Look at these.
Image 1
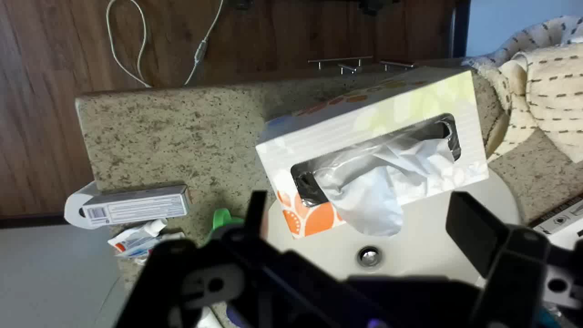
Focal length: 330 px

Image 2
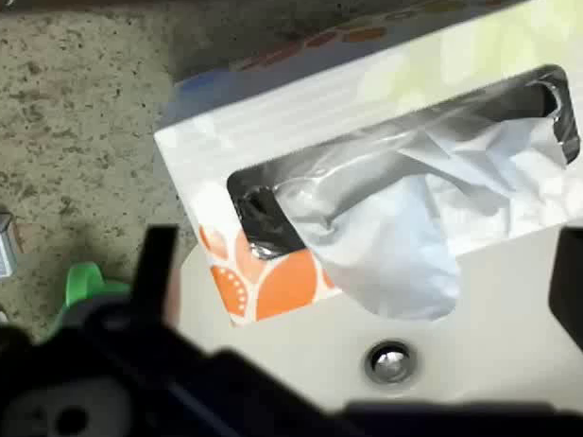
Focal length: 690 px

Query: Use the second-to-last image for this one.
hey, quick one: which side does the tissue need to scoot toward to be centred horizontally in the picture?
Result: Left
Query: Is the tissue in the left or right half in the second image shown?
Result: Right
